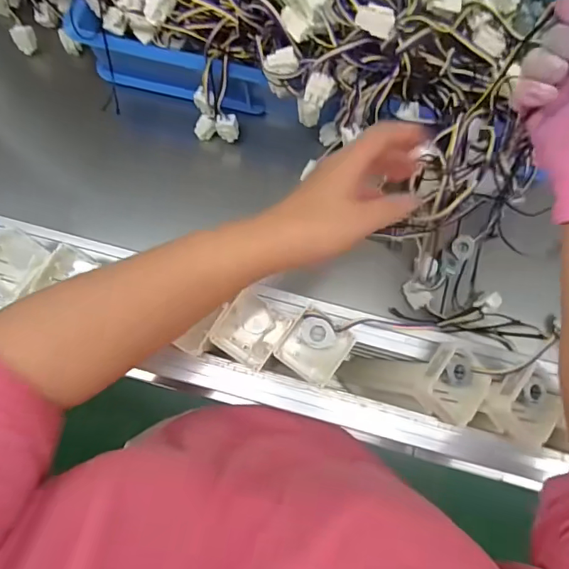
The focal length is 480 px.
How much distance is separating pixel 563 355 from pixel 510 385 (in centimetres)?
8.8

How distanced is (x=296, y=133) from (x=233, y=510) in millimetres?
516

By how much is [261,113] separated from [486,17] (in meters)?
0.279

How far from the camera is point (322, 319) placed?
1.309 ft

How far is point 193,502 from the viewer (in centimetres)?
25.1

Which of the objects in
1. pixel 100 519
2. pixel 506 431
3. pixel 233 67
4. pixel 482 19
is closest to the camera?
pixel 100 519

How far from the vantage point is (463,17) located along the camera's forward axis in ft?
1.433

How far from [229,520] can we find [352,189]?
0.199m

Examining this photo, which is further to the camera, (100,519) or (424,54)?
(424,54)

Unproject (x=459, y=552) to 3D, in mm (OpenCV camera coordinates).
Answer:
(93, 142, 253)

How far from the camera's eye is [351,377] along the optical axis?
1.715 ft

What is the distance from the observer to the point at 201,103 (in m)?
0.565

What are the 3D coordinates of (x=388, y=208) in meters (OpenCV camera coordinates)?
(0.067, -0.049, 0.306)

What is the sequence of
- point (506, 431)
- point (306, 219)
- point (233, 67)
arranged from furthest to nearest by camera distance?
point (233, 67) > point (506, 431) > point (306, 219)

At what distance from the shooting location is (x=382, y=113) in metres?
0.485

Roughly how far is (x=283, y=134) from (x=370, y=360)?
1.086ft

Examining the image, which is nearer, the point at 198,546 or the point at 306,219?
the point at 198,546

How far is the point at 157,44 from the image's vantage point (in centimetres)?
52.8

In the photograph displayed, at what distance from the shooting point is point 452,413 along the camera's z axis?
0.398 metres

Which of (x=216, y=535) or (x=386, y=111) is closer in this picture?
(x=216, y=535)

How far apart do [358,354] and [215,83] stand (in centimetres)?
33.7

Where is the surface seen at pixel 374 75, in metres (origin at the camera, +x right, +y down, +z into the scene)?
(0.089, -0.207, 0.473)

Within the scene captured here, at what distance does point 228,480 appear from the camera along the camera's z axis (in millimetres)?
281
